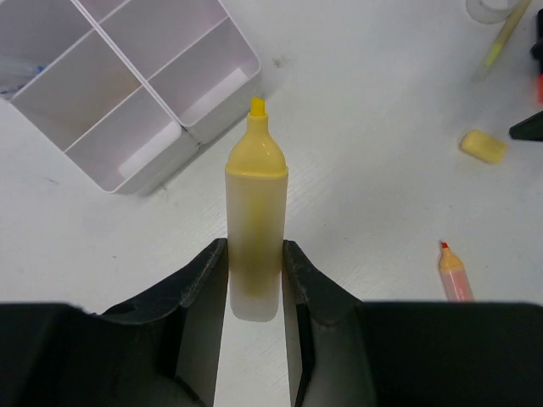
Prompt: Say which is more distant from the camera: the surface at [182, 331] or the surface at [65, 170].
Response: The surface at [65, 170]

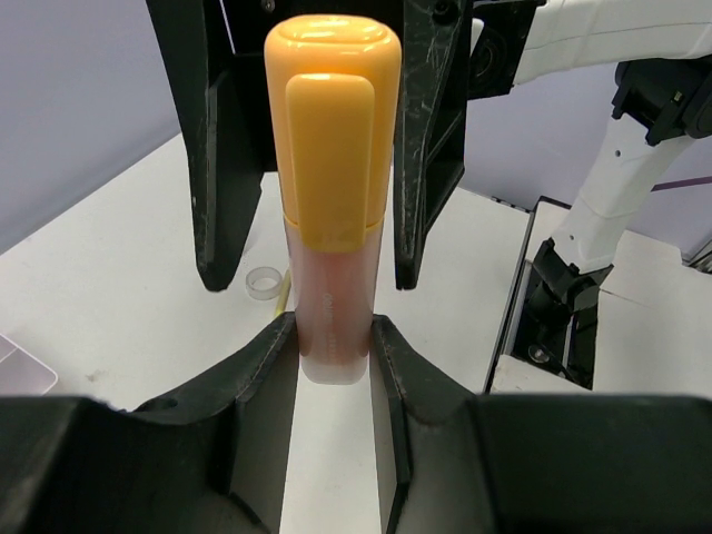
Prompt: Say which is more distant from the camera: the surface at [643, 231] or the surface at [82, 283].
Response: The surface at [643, 231]

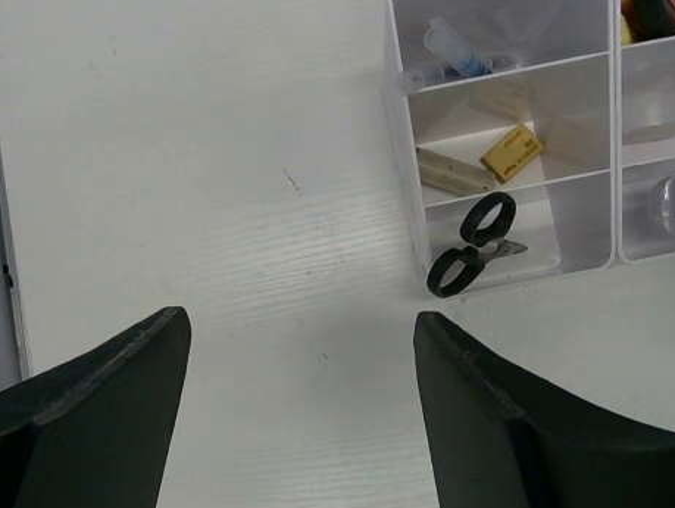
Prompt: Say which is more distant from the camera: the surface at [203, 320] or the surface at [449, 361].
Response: The surface at [203, 320]

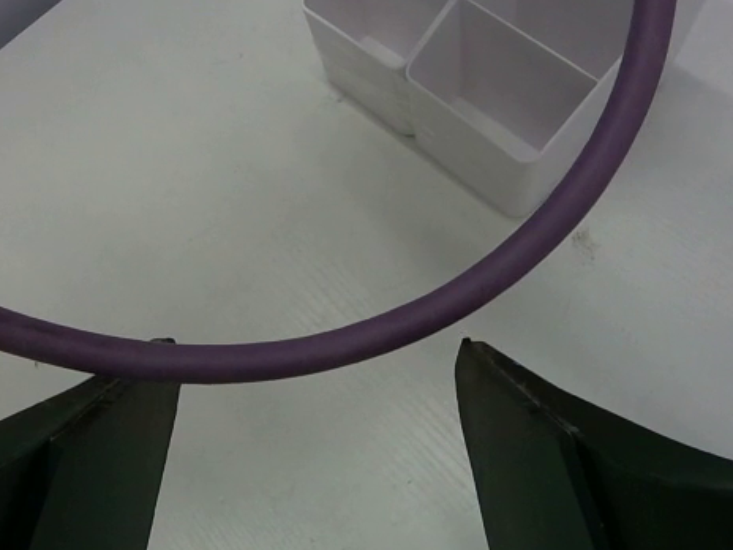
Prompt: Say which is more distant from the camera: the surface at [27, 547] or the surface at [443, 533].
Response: The surface at [443, 533]

